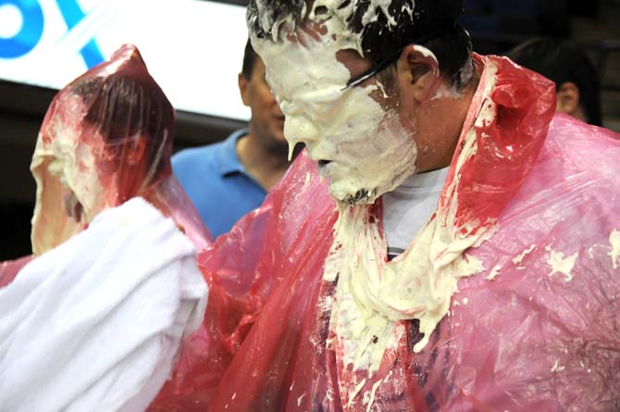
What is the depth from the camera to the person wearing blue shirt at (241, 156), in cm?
310.7
